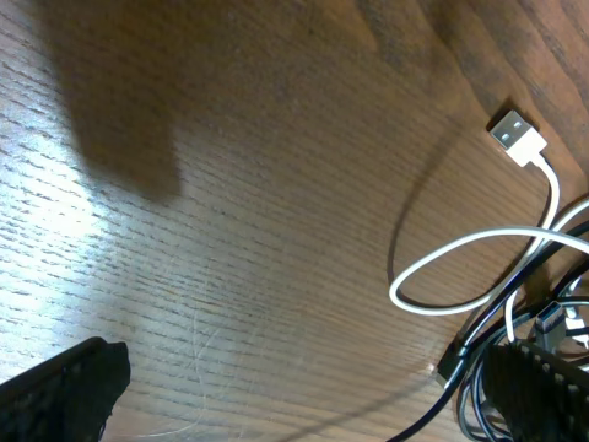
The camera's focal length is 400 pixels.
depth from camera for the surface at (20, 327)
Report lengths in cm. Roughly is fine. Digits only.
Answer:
14
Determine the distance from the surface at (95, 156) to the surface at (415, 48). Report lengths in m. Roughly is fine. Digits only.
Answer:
0.11
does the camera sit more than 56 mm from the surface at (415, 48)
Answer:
Yes.
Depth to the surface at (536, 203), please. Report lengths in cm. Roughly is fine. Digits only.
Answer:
18
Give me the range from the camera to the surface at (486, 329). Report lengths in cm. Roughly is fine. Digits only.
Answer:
22
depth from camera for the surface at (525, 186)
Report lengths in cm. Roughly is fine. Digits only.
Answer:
18
